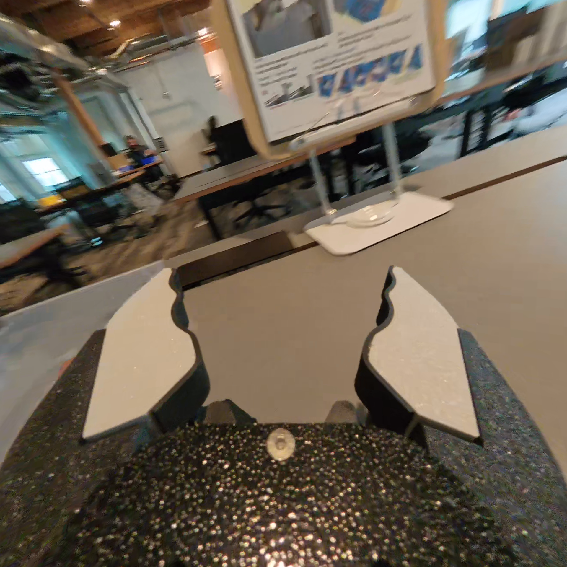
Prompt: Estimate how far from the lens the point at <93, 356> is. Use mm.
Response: 72 millimeters

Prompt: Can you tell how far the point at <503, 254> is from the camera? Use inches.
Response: 11.4 inches

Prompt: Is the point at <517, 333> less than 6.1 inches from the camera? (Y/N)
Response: N

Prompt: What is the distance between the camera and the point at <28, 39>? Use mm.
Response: 3383 millimeters

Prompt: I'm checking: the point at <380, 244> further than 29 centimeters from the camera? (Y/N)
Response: Y

